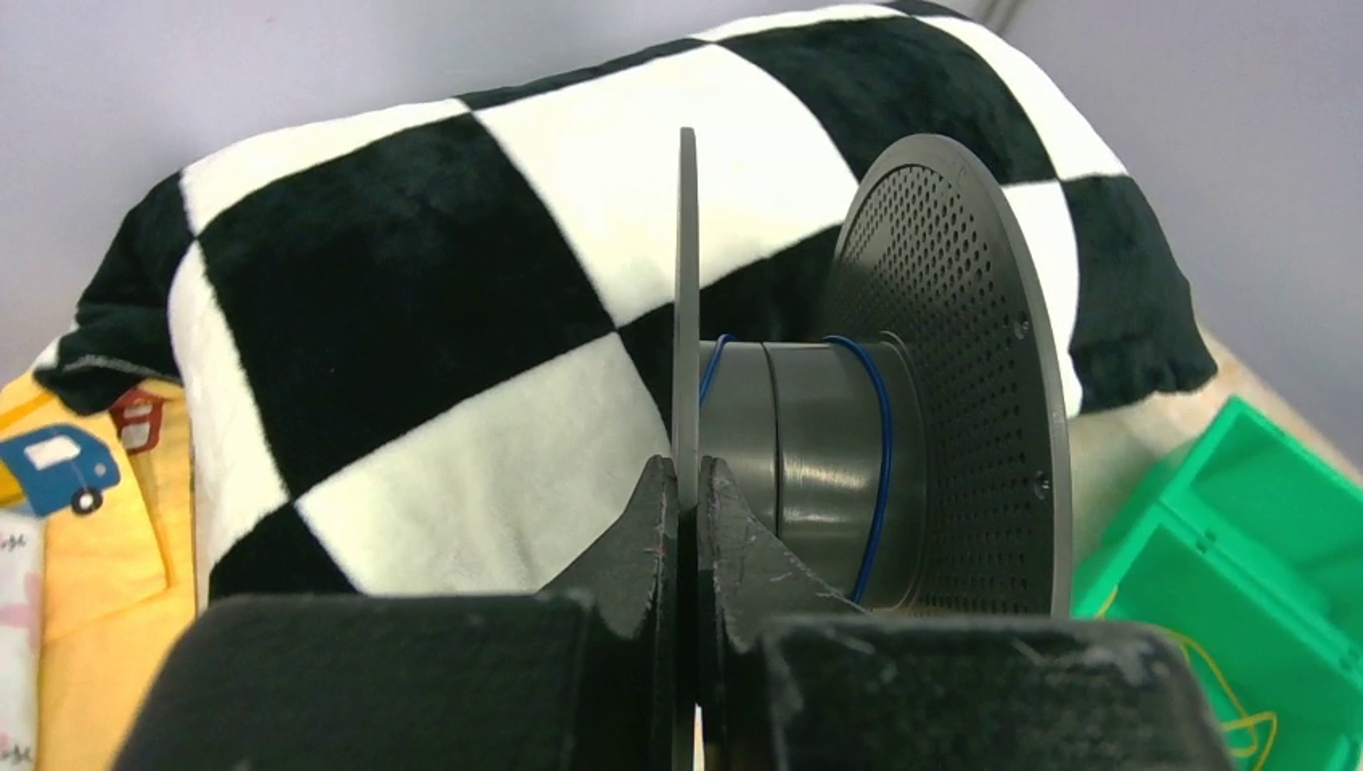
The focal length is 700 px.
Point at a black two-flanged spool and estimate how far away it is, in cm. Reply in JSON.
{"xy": [934, 322], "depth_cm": 16.9}
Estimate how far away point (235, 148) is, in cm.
37.5
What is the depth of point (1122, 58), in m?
0.64
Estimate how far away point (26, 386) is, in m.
0.41
